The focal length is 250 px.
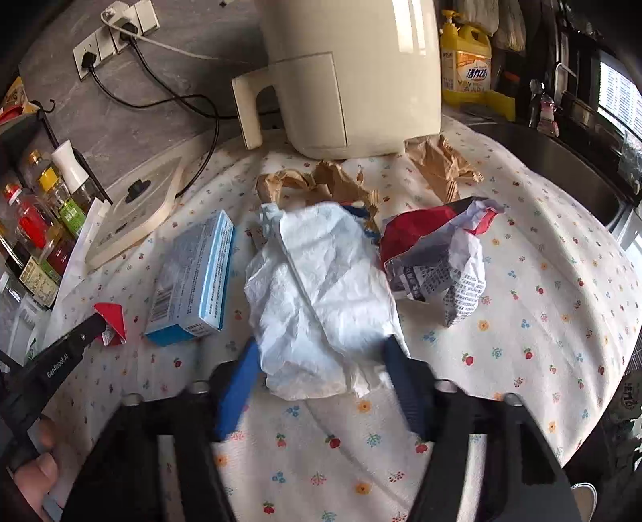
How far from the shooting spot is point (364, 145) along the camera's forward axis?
243 millimetres

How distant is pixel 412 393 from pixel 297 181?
0.193 m

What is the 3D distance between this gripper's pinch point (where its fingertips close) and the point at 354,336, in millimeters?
25

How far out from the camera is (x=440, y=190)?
0.597ft

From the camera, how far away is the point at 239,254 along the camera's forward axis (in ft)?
0.635

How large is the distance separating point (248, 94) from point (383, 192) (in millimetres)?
214

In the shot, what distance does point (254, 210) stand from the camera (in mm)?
223

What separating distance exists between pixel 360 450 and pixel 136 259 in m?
0.286

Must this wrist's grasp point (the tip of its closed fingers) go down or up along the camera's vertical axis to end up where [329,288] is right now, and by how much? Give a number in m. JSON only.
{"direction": "up", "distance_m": 0.030}

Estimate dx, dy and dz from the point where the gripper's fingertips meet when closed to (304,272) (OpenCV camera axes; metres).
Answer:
(-0.010, -0.038, 0.002)

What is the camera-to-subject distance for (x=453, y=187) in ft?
0.560

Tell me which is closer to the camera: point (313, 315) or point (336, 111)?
point (313, 315)

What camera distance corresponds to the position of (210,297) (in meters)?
0.147

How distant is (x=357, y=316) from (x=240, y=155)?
0.331m

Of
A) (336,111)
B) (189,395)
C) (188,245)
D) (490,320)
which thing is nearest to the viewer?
(189,395)

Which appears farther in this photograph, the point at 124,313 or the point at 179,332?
the point at 124,313

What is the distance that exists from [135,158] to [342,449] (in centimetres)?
54.8

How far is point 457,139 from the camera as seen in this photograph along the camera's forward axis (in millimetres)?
260

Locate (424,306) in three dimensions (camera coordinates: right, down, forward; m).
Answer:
(0.065, 0.019, 0.143)

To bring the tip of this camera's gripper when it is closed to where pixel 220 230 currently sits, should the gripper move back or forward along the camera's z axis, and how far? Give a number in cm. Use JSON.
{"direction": "forward", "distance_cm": 5.5}

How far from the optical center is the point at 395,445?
3.90 inches

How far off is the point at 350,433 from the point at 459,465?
7.9 cm

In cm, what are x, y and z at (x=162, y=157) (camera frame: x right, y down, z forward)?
(-30.5, -22.7, 36.4)

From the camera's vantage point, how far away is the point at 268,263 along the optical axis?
5.44 inches

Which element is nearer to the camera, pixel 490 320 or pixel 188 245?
pixel 490 320

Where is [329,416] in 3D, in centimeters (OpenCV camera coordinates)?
(0.5, 7.5, 11.6)

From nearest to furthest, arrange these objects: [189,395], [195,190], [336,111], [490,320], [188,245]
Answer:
1. [189,395]
2. [490,320]
3. [188,245]
4. [336,111]
5. [195,190]
